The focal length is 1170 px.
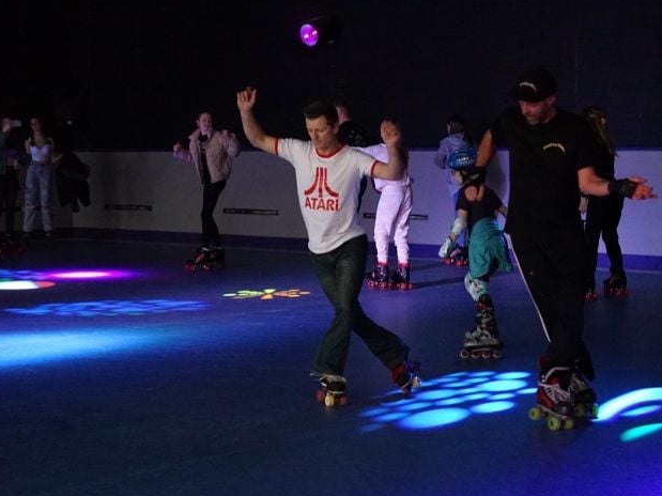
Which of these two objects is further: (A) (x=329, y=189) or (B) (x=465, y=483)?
(A) (x=329, y=189)

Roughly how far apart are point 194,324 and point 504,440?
4111mm

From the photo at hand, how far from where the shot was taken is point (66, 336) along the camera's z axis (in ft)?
27.9

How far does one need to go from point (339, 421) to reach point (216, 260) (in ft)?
25.4

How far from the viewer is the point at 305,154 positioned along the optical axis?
19.8ft

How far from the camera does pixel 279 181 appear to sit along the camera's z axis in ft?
52.6

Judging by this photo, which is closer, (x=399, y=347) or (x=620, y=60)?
(x=399, y=347)

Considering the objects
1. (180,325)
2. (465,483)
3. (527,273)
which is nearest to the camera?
(465,483)

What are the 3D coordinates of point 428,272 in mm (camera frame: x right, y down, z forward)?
(1064, 263, 12780)

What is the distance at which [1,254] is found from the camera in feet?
50.3

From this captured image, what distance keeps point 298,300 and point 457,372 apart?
357 cm

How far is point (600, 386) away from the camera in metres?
6.46

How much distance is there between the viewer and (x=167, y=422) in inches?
226

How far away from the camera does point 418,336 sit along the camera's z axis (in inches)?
325

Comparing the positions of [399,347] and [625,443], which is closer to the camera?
[625,443]

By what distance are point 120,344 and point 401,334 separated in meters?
1.96

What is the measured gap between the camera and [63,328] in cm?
887

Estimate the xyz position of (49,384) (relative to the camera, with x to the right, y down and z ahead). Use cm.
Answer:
(-158, 77, 670)

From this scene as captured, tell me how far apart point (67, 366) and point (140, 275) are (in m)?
5.57

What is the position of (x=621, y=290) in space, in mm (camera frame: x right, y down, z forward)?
(2611, 380, 10410)

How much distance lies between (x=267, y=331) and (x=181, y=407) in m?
2.49

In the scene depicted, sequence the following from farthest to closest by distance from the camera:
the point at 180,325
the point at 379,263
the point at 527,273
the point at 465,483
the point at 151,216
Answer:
the point at 151,216, the point at 379,263, the point at 180,325, the point at 527,273, the point at 465,483

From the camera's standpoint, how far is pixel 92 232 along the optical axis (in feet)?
60.2
